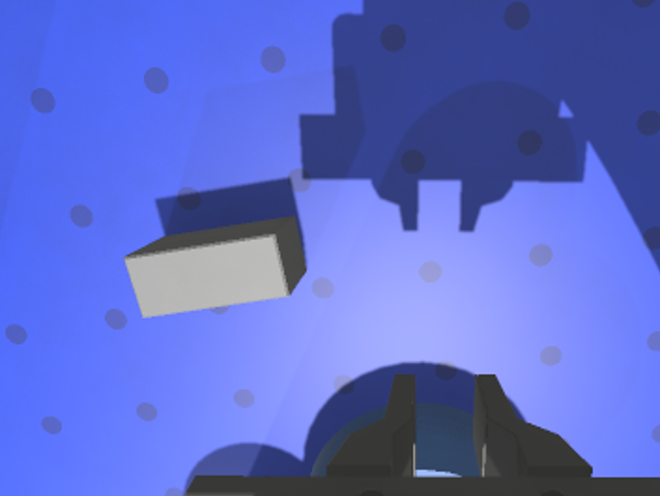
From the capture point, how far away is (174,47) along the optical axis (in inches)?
8.71

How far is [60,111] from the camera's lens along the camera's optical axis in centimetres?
23.5

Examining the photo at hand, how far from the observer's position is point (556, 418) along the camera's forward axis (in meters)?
0.235

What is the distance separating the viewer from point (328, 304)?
0.238m

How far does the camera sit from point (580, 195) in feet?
0.686

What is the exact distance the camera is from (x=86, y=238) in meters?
0.248

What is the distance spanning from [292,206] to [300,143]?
0.026 meters

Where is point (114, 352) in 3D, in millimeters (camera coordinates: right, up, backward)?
(-95, -48, -261)

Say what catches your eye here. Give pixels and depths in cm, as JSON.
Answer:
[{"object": "block", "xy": [217, 266], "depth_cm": 20.5}]

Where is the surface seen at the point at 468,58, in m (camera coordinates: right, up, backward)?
(0.053, 0.072, -0.204)

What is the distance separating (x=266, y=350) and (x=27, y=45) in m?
0.152

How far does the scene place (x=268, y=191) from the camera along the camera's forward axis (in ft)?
0.754

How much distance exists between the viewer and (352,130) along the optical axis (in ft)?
0.715
